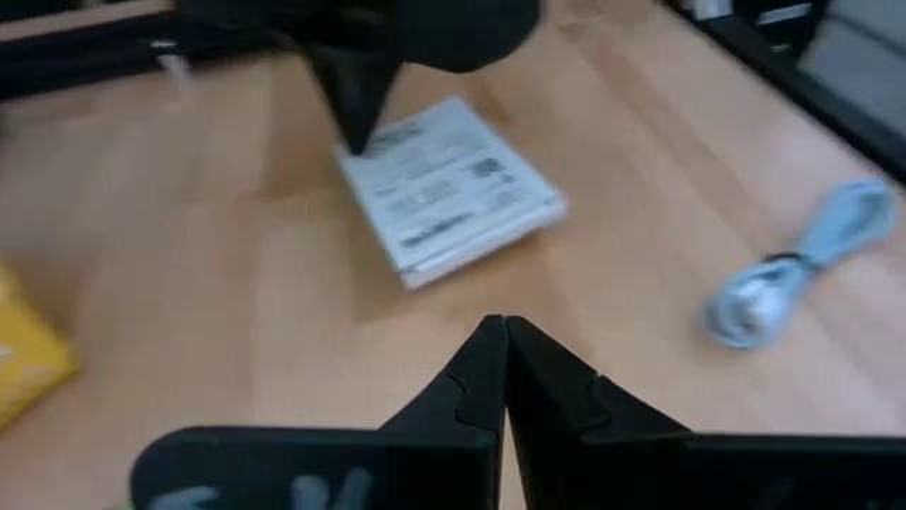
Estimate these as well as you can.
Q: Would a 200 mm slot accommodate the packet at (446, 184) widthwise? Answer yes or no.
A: yes
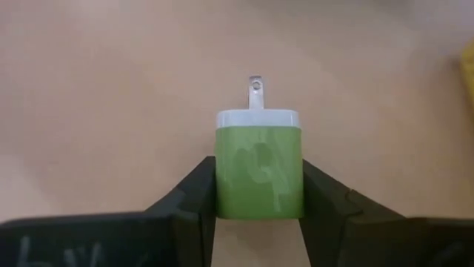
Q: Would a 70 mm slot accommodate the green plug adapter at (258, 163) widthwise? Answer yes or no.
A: yes
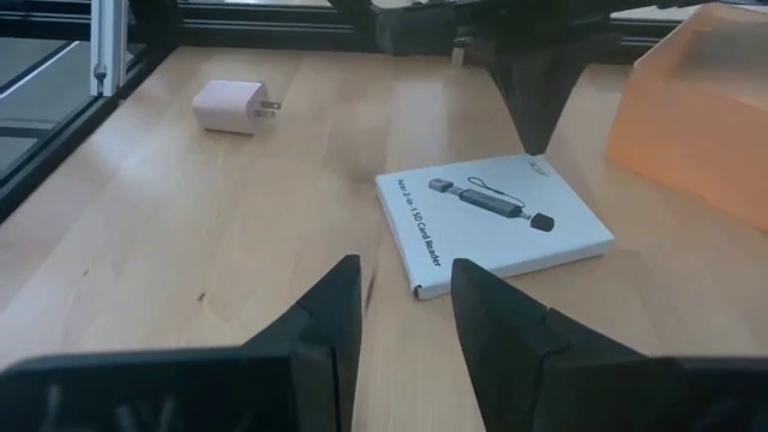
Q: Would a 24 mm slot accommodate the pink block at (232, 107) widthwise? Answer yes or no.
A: no
